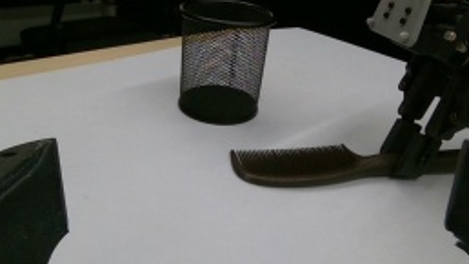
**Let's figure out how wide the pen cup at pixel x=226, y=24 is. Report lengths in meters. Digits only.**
0.076

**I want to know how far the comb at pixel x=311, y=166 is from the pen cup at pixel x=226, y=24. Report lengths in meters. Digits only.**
0.137

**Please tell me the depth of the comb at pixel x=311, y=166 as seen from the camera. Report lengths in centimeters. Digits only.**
32.4

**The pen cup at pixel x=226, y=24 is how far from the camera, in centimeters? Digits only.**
32.8

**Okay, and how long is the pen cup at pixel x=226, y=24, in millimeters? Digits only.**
125

